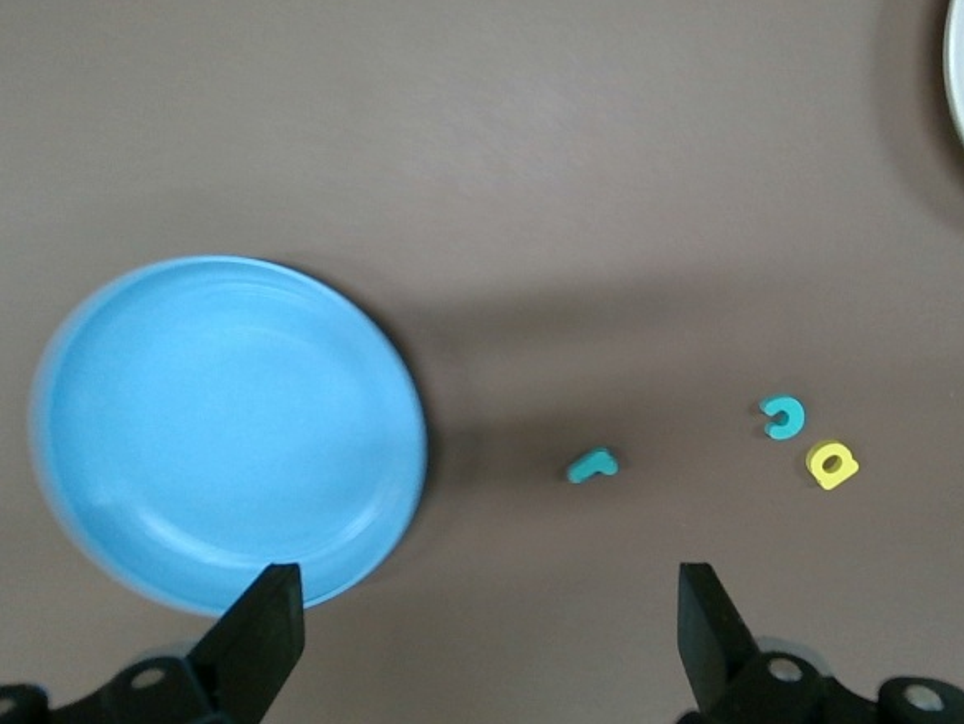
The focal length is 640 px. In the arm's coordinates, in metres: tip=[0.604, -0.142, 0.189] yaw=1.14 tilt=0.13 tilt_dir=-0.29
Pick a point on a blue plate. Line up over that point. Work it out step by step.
Blue plate: at (228, 419)
Going straight down, the gripper lands at: (507, 373)
Gap right in the image ≈ -0.152 m
Gap up in the image ≈ -0.019 m
Image right, in the arm's axes = (cos(yaw), sin(yaw)) = (cos(1.14), sin(1.14)) = (0.418, 0.909)
Image up, in the arm's axes = (-sin(yaw), cos(yaw)) = (-0.909, 0.418)
Move = gap right × image right + gap up × image up = -0.152 × (0.418, 0.909) + (-0.019) × (-0.909, 0.418) = (-0.046, -0.146) m
New position = tip + move = (0.604, -0.142) + (-0.046, -0.146) = (0.558, -0.288) m
Length of the move = √((-0.046)² + (-0.146)²) = 0.153 m
Lined up before moving (within 0.02 m)? 0.153 ≥ 0.02, so no
